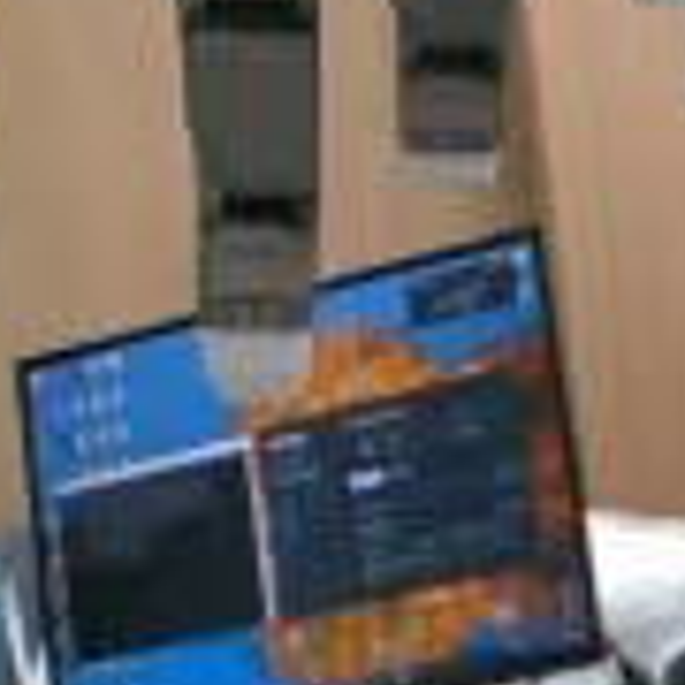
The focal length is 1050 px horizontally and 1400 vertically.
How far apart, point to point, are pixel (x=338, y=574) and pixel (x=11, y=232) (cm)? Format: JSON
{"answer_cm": 181}
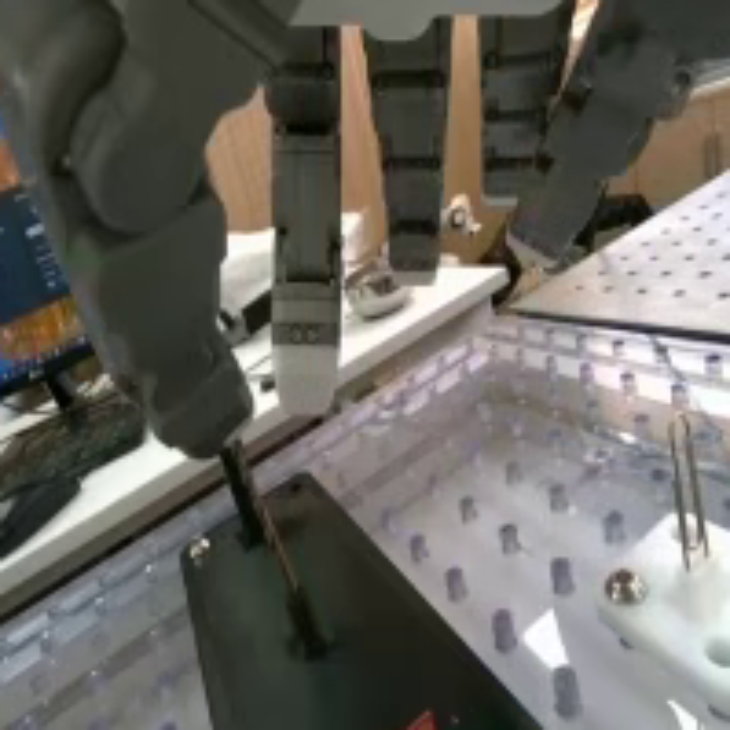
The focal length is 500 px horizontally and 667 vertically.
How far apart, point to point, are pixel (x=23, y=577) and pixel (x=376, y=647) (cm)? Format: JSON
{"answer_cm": 50}
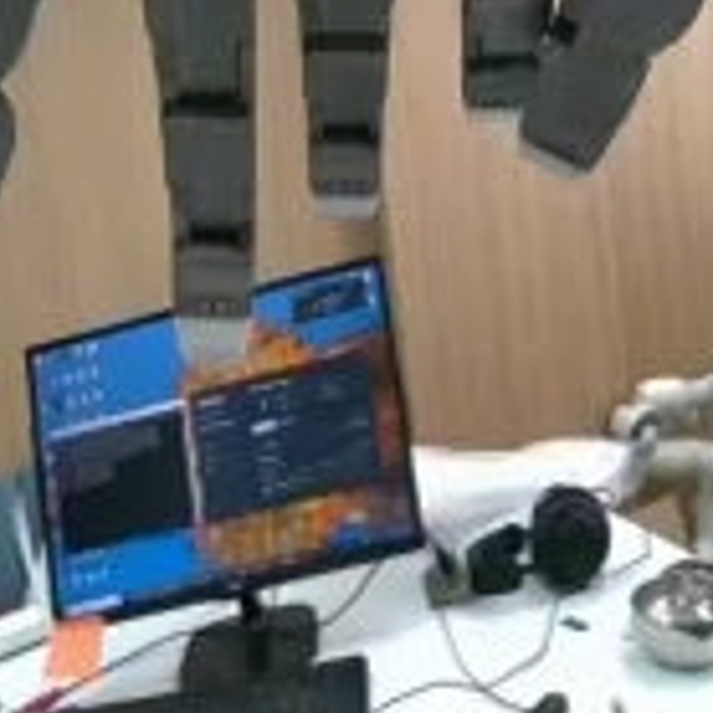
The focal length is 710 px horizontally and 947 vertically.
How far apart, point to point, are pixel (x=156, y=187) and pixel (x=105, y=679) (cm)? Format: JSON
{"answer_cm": 173}
